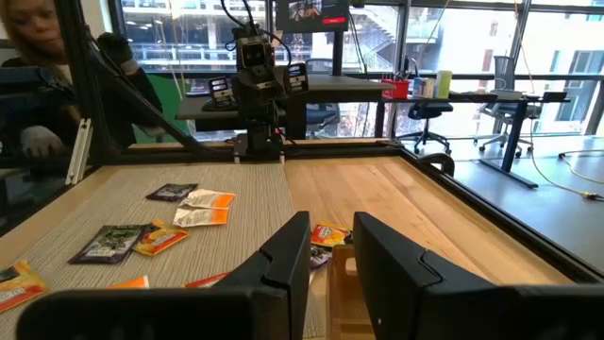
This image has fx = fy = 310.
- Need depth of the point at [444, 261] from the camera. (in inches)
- About 2.7 inches.
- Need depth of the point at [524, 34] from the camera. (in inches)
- About 150.6 inches.
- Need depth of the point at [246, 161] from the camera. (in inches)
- About 28.8 inches.
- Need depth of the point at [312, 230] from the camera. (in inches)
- About 17.5 inches.
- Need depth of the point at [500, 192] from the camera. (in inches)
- About 106.3 inches.
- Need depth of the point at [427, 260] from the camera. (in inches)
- About 2.7 inches.
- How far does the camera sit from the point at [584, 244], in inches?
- Estimated at 76.8 inches.
